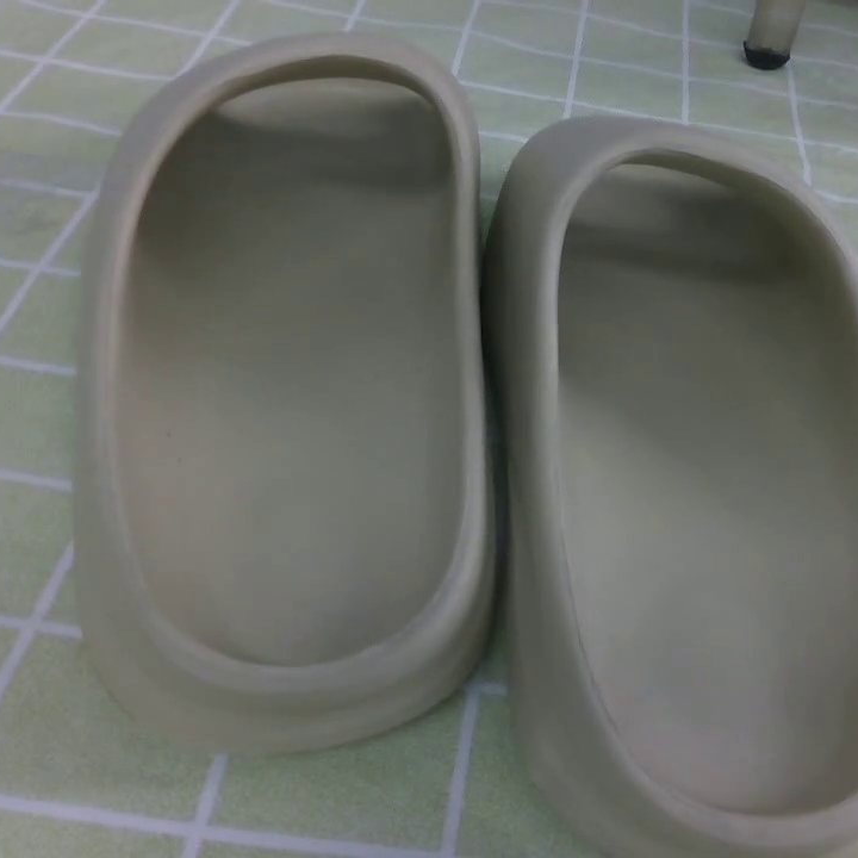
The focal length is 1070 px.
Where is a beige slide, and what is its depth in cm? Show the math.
Pixel: (285, 585)
Edges: (80, 398), (481, 388)
Size in the image = √((481 - 80)² + (398 - 388)²) = 401 px
True size ≈ 8.7 cm
Distance from the camera = focal length · true size / size in the image = 1070 · 8.7 / 401 = 23.2 cm
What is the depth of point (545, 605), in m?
0.22
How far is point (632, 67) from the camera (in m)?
0.47
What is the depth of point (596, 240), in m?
0.33
